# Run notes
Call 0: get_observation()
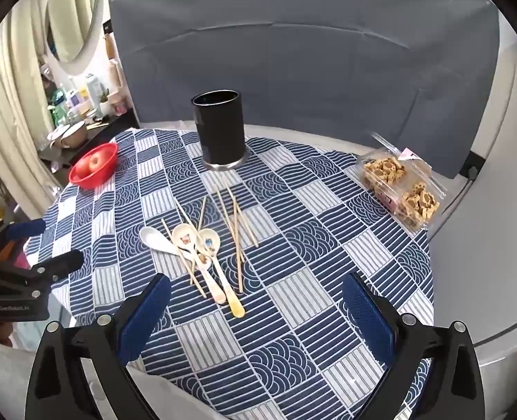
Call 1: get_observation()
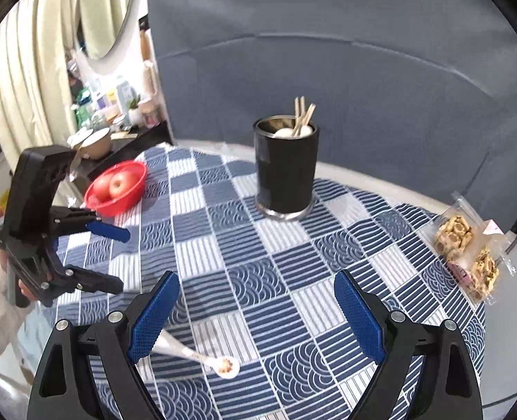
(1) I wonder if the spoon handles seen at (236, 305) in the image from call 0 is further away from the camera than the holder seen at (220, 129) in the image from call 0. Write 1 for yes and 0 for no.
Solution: 0
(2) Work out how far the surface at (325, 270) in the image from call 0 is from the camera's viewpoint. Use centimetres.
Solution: Looks like 31.2 cm.
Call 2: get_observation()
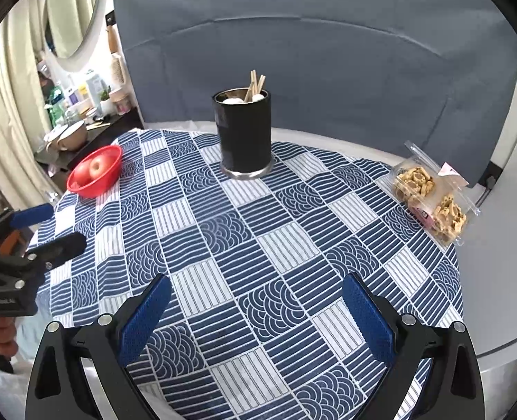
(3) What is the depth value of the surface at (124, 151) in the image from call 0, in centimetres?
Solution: 56.3 cm.
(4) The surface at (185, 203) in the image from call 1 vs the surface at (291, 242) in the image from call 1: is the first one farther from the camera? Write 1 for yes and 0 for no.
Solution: 1
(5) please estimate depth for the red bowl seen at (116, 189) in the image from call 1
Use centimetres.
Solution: About 38.5 cm from the camera.
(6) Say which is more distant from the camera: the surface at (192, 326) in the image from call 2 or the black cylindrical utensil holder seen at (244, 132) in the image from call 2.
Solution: The black cylindrical utensil holder seen at (244, 132) in the image from call 2, I'd say.
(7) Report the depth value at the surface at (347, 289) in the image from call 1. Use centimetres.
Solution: I'd say 9.8 cm.
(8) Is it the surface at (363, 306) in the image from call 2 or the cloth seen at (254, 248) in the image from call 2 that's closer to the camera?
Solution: The surface at (363, 306) in the image from call 2 is closest.
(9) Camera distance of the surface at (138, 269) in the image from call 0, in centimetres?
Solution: Looks like 31.6 cm.
